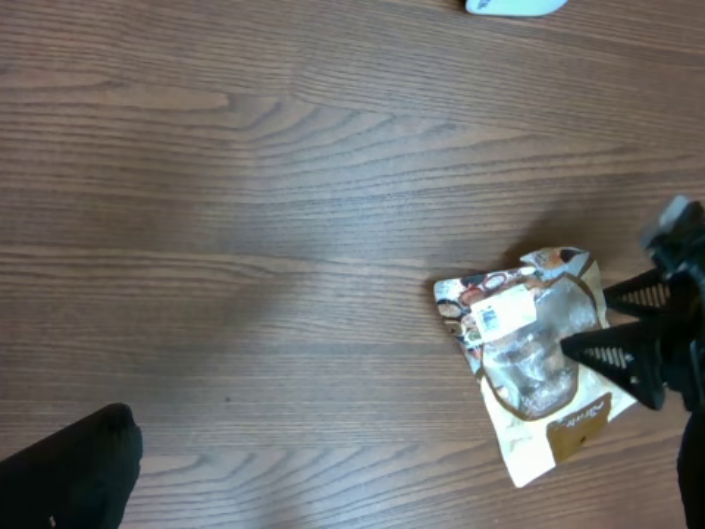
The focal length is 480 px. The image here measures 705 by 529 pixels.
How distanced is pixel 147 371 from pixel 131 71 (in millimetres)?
224

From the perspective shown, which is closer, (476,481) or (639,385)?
(639,385)

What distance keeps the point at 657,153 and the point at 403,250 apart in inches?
10.81

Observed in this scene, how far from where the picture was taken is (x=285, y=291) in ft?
1.282

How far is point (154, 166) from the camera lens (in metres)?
0.365

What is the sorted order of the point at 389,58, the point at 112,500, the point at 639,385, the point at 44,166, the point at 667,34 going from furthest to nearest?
the point at 667,34 → the point at 389,58 → the point at 44,166 → the point at 639,385 → the point at 112,500

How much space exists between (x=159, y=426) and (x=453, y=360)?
0.248 meters

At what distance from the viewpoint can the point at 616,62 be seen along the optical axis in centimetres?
42.8

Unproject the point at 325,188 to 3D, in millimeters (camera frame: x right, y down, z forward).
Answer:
(-21, -61, 390)

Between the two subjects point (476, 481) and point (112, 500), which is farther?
point (476, 481)

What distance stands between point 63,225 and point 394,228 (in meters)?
0.249

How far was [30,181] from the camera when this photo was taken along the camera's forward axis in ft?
1.155

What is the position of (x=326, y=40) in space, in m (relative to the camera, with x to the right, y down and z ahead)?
(-0.020, -0.178, 0.380)

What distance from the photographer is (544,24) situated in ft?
1.354

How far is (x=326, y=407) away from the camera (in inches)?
15.96

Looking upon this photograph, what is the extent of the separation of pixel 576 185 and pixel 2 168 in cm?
46.2

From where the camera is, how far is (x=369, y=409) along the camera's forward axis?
0.412 metres

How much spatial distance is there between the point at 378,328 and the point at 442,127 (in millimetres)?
180

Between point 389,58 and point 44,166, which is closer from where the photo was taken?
point 44,166

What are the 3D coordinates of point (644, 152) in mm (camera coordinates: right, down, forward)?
(282, -109, 442)

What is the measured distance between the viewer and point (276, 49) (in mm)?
374

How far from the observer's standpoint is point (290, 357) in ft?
1.300

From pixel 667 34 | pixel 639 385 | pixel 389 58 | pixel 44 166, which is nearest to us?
pixel 639 385
